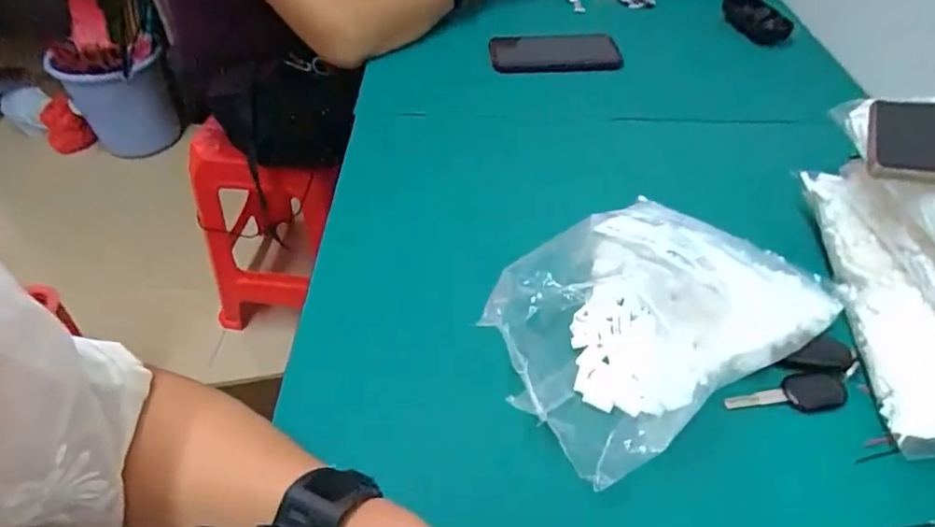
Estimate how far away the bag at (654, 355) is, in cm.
39.6
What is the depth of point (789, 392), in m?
0.39
